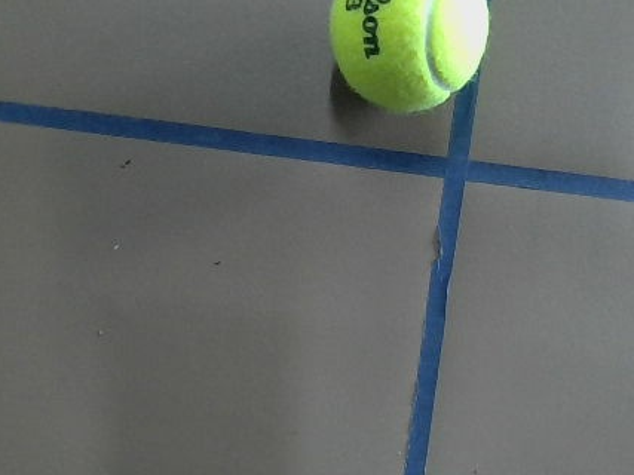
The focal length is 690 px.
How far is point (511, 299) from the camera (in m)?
0.34
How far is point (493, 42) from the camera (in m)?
0.33
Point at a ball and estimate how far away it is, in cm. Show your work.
Location: (410, 8)
Edge pixels: (330, 26), (487, 26)
Span in the image = 487 − 330 = 157 px
Real span ≈ 6.4 cm
Distance = focal length × real span / span in the image = 690 × 6.4 / 157 = 28.1 cm
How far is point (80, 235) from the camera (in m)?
0.34
